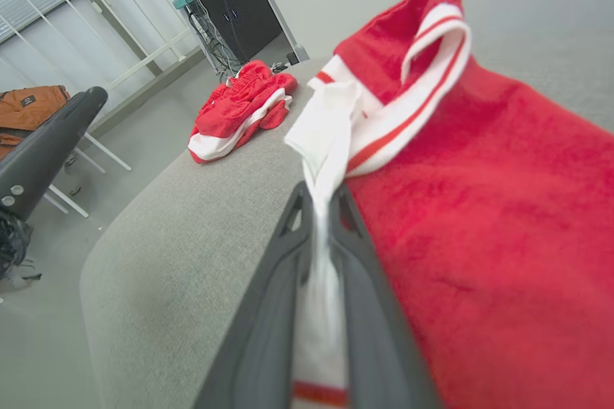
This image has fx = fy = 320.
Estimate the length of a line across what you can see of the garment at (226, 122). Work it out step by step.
Real span ≈ 17.0 cm
Edges: (190, 152), (287, 74)
Span in pixels = √((287 − 190)² + (152 − 74)²) = 124 px
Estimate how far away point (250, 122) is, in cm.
38.2
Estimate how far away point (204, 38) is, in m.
2.191
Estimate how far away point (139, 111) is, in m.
3.133
